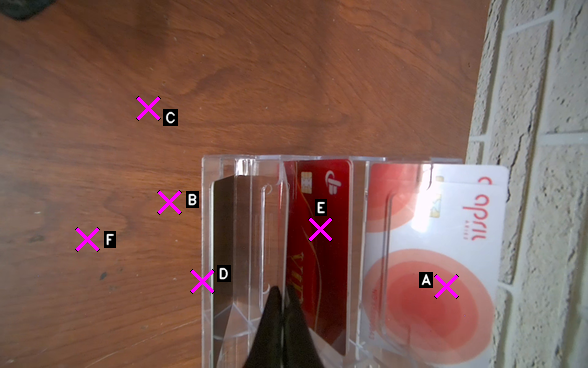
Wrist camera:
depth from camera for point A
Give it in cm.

9.4 cm

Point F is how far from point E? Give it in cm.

12.6 cm

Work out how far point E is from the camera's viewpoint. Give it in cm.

10.2 cm

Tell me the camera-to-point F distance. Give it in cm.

11.2 cm

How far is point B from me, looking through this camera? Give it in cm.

12.9 cm

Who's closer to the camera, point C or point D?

point C

